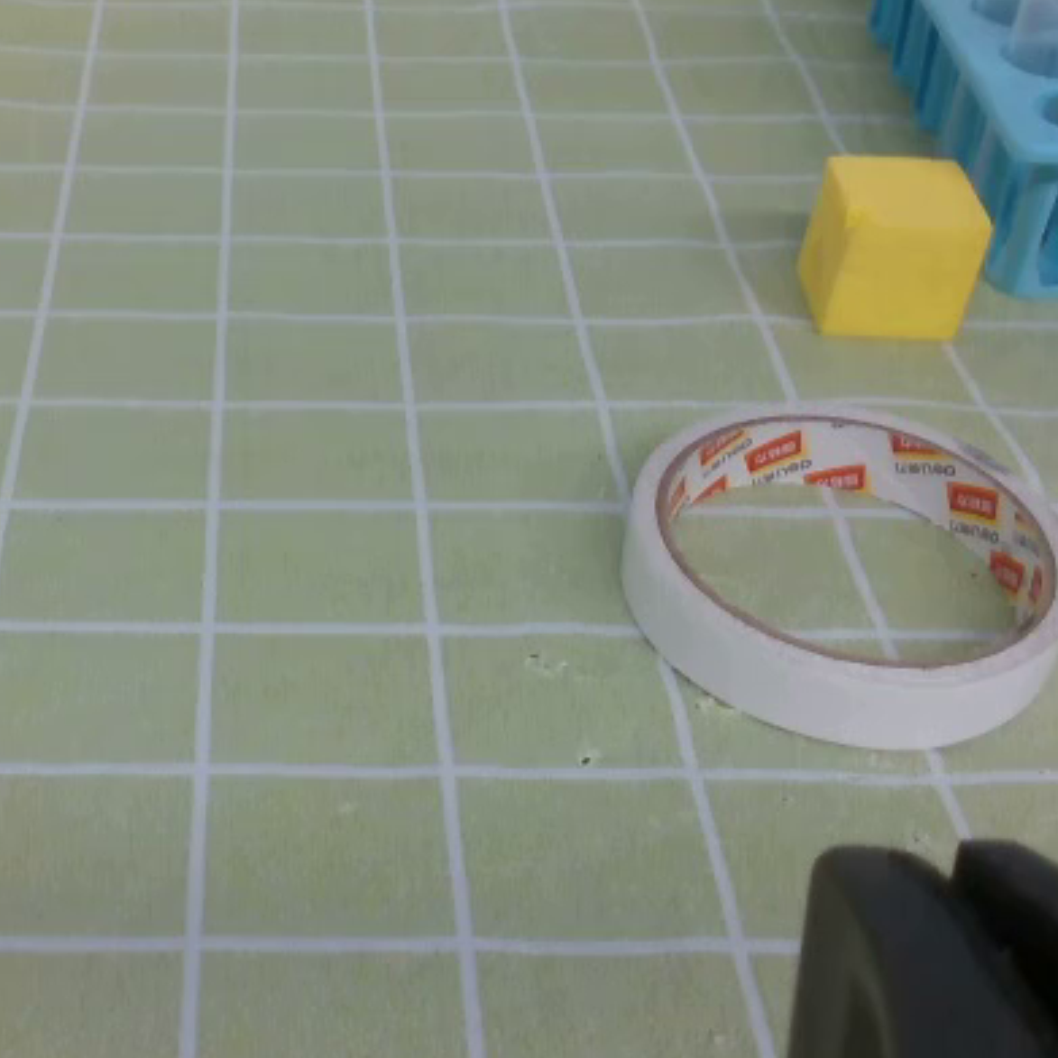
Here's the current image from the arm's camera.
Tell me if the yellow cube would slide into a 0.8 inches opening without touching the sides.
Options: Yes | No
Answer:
No
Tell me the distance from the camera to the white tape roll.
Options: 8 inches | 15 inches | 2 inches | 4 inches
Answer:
15 inches
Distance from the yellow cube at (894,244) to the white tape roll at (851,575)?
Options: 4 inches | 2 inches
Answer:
4 inches
